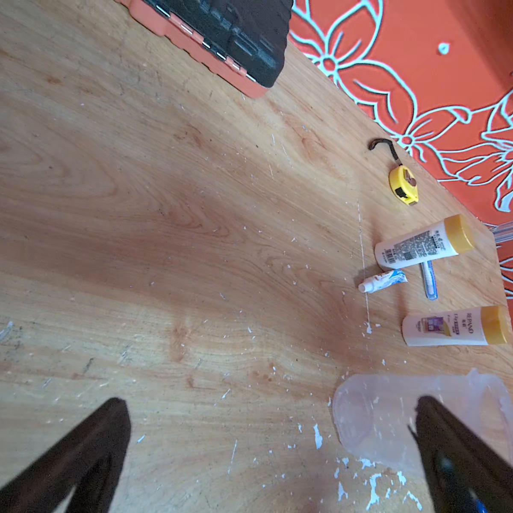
**Is the toothpaste tube at (382,281) to the gripper's left or to its right?**
Right.

**How much more must the gripper move forward for its fingers to be level with the toothpaste tube at (382,281) in centimetres?**
Roughly 26.1 centimetres.

